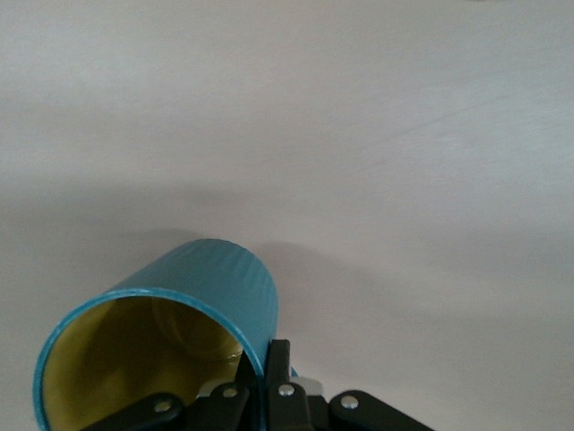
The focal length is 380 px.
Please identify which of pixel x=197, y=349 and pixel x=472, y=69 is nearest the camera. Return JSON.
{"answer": "pixel x=197, y=349"}

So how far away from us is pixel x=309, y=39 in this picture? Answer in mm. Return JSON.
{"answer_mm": 256}

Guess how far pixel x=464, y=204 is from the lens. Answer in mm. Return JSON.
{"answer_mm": 262}

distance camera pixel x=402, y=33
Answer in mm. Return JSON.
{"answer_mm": 252}

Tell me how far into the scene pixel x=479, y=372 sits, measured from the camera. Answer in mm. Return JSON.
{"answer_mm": 276}

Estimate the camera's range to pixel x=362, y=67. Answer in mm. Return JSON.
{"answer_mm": 257}

